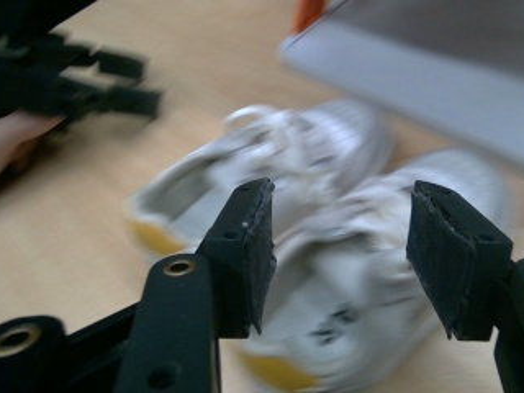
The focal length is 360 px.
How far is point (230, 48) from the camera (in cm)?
34.3
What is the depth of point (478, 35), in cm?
27.9
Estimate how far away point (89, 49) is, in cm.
30.1
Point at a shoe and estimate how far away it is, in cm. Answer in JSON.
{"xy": [318, 148], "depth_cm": 18.5}
